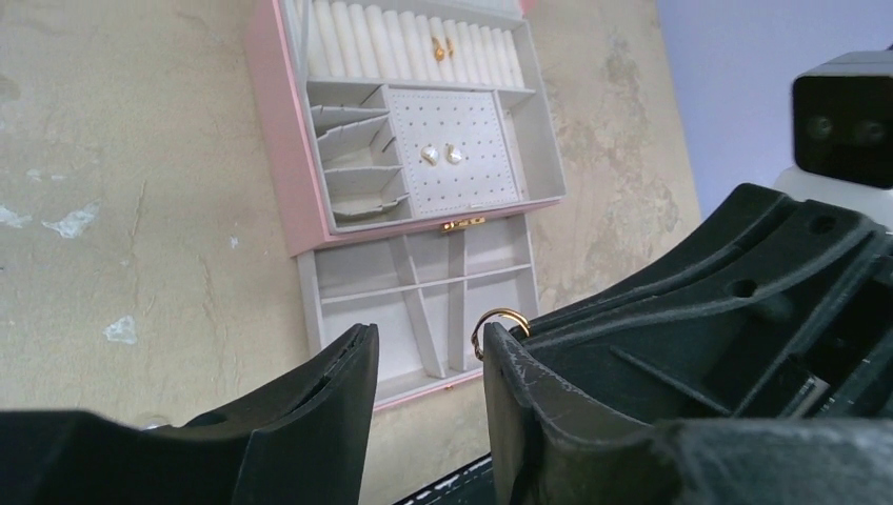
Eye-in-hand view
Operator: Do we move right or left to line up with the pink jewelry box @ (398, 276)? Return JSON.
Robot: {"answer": "left"}
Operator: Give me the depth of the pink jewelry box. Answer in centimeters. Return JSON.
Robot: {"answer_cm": 37.6}
